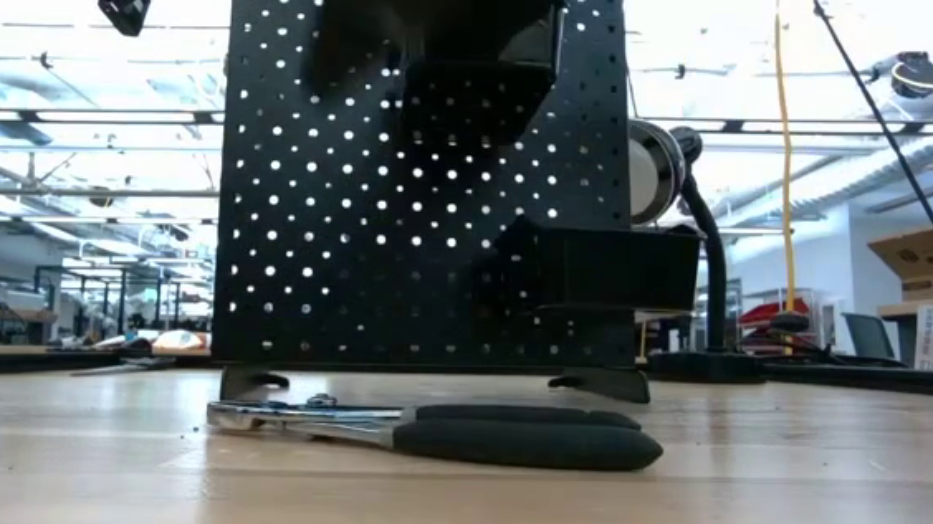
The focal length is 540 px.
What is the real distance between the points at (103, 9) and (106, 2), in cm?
0.6
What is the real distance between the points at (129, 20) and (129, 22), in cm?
0.1
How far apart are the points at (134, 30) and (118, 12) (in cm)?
2.3
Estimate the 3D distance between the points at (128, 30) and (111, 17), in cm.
1.7
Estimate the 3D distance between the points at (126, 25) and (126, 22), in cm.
0.4
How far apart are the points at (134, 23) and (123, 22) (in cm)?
1.9
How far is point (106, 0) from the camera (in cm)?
46.1
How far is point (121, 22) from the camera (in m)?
0.467
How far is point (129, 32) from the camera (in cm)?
48.0
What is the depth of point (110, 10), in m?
0.453
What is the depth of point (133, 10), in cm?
48.5
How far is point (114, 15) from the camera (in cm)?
45.9
